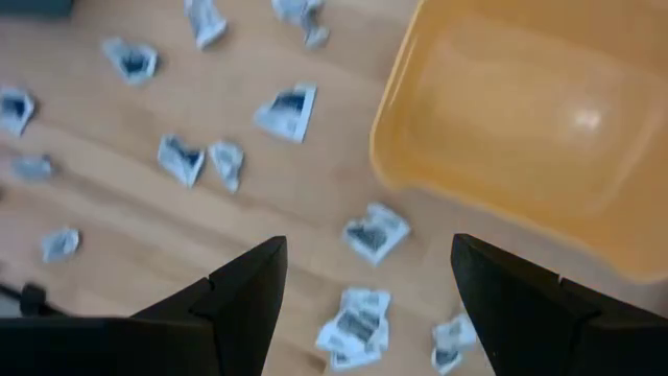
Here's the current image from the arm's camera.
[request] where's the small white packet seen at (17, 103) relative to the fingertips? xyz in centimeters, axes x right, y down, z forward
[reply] [-34.9, -10.9, 24.5]
